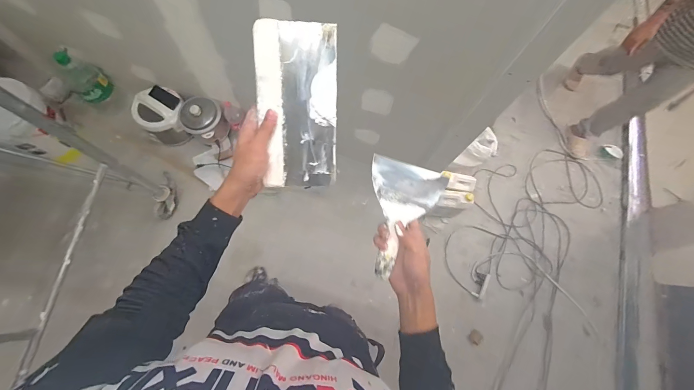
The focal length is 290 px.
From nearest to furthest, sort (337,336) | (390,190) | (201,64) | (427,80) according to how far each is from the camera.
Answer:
(337,336) < (390,190) < (427,80) < (201,64)

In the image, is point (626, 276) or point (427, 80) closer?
point (427, 80)

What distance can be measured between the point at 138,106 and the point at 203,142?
0.346m

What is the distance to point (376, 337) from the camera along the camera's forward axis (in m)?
1.241

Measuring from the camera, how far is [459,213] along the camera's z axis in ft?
5.479

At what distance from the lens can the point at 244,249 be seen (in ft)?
4.912

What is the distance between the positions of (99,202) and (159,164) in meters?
0.355

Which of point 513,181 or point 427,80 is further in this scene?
point 513,181

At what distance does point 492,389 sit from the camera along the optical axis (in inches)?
55.15

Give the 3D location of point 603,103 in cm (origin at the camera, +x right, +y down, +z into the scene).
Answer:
(157.5, -56.6, 179.5)

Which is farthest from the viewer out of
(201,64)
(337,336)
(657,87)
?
(657,87)

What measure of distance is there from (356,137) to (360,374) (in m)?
1.316

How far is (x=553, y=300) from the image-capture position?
1.566 m

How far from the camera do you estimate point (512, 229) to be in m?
1.667

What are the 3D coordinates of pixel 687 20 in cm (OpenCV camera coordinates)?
(145.0, -74.4, 124.0)

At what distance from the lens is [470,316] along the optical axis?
4.956 feet

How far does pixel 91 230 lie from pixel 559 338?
2.513 meters

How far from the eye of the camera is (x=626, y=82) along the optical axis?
1.663 meters

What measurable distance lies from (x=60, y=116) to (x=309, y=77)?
6.150ft

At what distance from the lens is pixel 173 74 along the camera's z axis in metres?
1.455

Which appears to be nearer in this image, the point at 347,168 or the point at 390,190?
the point at 390,190

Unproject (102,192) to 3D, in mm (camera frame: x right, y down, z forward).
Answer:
(-1317, -14, 1568)

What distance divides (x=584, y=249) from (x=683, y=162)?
0.868 m
